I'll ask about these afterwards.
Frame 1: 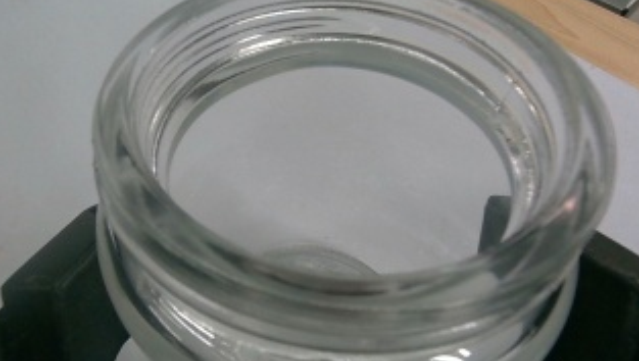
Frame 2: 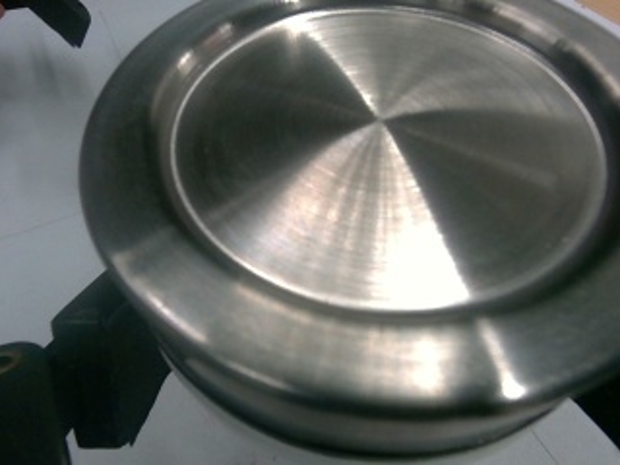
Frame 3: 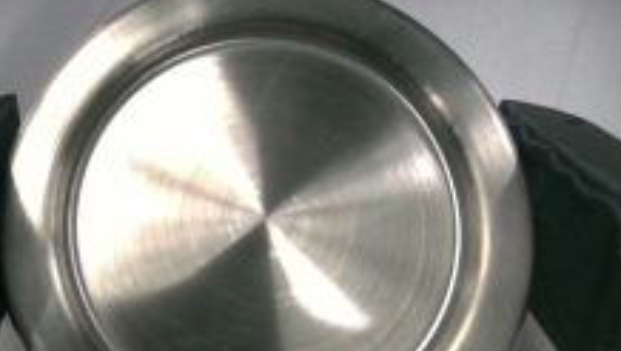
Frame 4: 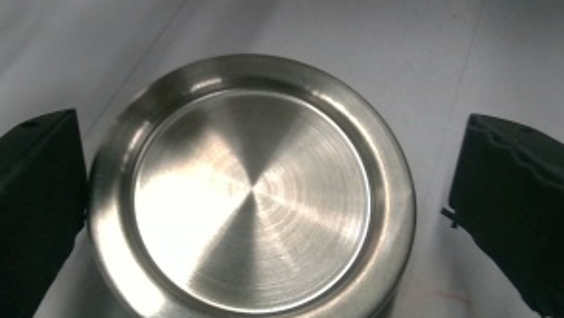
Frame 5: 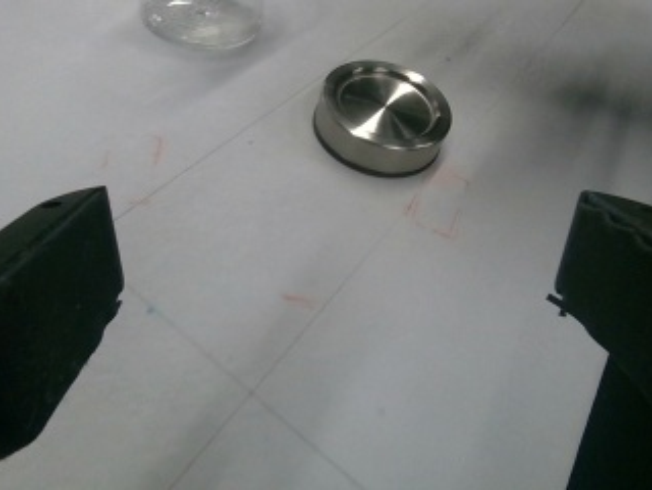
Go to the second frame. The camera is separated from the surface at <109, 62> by 32.1 centimeters.
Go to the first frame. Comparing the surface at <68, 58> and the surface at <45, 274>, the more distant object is the surface at <68, 58>.
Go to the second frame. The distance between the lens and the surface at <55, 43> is 33.3 centimeters.
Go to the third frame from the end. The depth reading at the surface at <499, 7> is 13.4 centimeters.
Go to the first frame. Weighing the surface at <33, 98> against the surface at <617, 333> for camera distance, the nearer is the surface at <617, 333>.
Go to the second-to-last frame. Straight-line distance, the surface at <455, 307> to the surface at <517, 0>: 11.2 centimeters.
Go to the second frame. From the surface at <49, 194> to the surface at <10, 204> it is 2.1 centimeters.
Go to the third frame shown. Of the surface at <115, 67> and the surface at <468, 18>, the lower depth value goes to the surface at <115, 67>.
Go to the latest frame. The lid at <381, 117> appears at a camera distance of 22.7 centimeters.
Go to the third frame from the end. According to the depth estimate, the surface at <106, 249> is 7.9 centimeters from the camera.
